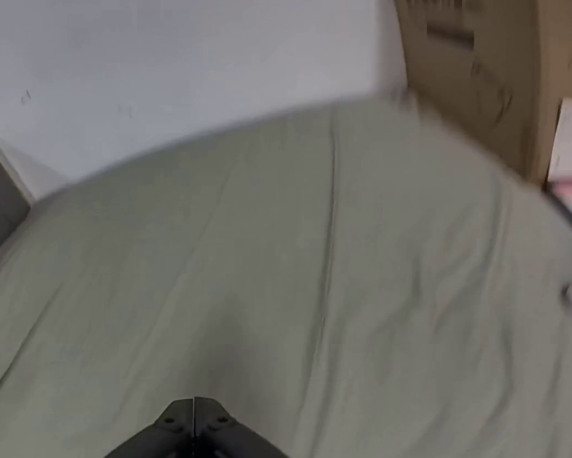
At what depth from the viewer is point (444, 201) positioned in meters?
0.490

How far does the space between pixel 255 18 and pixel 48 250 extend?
35.23 inches

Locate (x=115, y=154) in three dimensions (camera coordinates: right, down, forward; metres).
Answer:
(-0.607, -0.296, 1.012)

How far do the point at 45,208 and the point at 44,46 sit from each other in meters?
0.605

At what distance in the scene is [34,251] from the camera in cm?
65.1

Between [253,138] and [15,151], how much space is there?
99.0 centimetres

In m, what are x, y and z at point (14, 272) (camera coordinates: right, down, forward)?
(-0.701, 0.096, 0.590)

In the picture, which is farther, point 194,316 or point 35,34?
point 35,34

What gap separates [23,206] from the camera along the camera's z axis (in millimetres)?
961

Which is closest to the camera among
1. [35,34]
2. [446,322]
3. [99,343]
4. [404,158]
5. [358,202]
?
[446,322]

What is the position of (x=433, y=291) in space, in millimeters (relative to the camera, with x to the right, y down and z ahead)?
(187, 68, 362)

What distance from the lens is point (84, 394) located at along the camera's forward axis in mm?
299

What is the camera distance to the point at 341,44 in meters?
0.893

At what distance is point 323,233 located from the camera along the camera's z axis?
1.555 feet

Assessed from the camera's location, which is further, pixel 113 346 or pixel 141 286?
pixel 141 286

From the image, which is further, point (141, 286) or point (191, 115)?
point (191, 115)

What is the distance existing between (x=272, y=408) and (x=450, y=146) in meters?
0.627

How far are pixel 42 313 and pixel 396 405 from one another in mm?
590

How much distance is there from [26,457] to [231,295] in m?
0.363

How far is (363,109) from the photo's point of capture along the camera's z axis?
87.1cm

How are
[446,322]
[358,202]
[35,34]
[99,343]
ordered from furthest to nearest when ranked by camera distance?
[35,34] > [358,202] > [99,343] > [446,322]

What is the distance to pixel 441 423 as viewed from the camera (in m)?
0.243

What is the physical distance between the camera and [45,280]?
1.714ft
